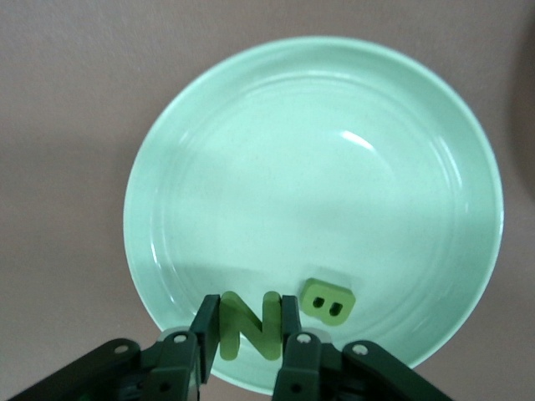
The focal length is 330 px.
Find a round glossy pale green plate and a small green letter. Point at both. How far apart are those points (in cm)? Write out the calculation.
Round glossy pale green plate: at (320, 158), depth ≈ 18.1 cm
Small green letter: at (326, 301), depth ≈ 19.2 cm
Difference across the image ≈ 8.3 cm
Depth difference = 19.2 - 18.1 = 1.1 cm
Distance = √(difference across the image² + depth difference²) = √(8.3² + 1.1²) = 8.4 cm
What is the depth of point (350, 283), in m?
0.199
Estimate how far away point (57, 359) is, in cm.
21.7
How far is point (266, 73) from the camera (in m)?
0.159
